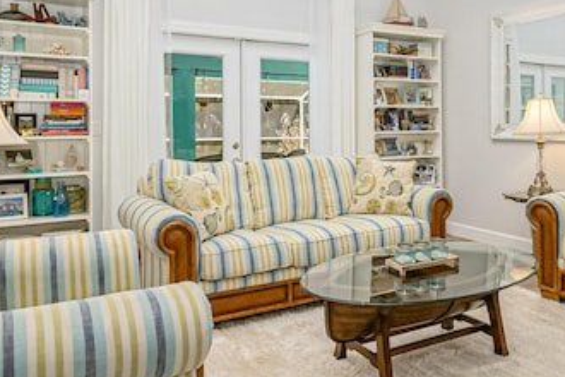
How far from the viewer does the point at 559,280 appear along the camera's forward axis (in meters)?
3.43

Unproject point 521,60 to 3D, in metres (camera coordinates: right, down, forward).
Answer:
(2.11, -1.12, 4.60)

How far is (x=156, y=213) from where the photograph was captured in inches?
121

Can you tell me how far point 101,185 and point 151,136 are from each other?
0.52 meters

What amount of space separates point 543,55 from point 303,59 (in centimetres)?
210

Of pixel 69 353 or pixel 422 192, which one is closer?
pixel 69 353

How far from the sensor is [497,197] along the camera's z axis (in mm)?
4958

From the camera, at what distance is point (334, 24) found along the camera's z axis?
16.4 feet

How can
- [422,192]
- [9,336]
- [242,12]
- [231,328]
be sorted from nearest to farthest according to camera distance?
[9,336] → [231,328] → [422,192] → [242,12]

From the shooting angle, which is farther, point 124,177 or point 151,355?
point 124,177

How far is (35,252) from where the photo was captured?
2.18m

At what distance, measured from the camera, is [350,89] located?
198 inches

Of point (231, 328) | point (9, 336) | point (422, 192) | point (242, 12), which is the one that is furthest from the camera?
point (242, 12)

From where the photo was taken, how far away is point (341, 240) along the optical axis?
343cm

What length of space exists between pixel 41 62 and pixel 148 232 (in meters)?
1.77

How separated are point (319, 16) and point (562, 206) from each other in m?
2.75

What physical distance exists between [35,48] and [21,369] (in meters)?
3.28

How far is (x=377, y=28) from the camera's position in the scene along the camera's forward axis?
16.2 feet

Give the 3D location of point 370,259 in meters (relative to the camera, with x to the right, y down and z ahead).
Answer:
(0.47, 0.36, 2.89)

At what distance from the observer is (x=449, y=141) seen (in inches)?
213

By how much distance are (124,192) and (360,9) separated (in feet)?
9.34

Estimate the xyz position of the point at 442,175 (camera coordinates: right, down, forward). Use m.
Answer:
(1.64, -0.14, 5.51)

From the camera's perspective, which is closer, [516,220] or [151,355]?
[151,355]
